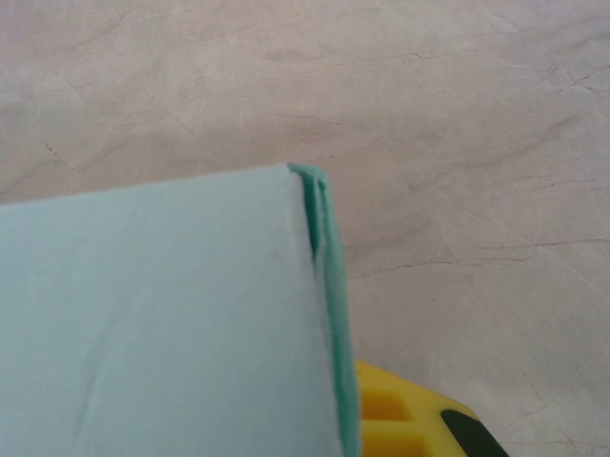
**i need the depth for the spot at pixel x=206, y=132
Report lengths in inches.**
Its depth is about 10.0 inches.

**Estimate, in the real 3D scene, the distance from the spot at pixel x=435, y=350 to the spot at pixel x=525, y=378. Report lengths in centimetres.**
Best guess: 3.8 centimetres.

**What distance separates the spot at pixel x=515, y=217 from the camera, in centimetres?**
The depth is 18.5 centimetres.

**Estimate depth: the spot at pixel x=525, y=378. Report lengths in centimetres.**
Close to 15.9 centimetres.

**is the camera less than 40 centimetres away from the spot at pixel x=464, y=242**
Yes.

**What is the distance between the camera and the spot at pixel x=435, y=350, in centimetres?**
17.1 centimetres from the camera.

